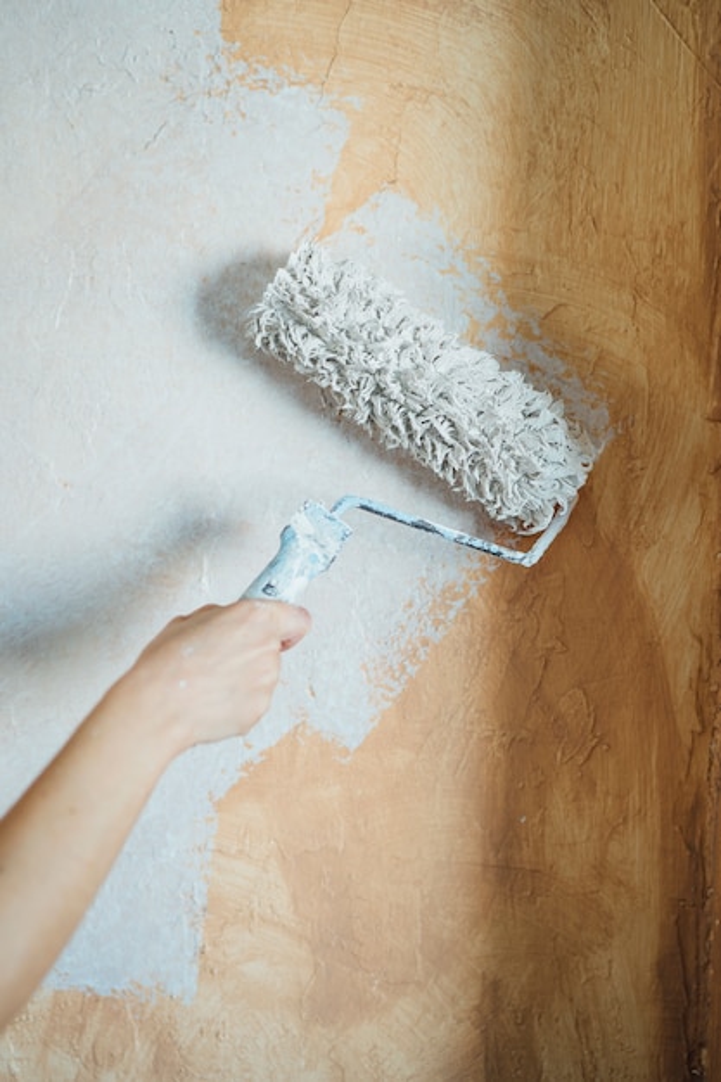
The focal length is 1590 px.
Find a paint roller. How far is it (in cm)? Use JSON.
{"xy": [414, 415], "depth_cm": 94.0}
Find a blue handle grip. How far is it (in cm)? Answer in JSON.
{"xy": [301, 553], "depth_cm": 91.0}
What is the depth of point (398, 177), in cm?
99.2
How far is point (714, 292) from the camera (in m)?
0.986
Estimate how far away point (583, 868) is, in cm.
99.1
